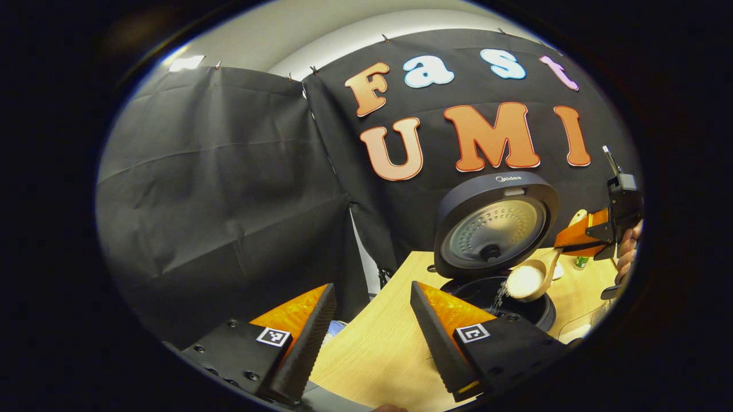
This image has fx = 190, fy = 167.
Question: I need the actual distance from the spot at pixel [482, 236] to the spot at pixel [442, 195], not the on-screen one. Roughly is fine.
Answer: 55 centimetres

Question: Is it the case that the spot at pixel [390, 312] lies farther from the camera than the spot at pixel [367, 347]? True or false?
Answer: true

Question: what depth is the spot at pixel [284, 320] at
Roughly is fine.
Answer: 8 centimetres

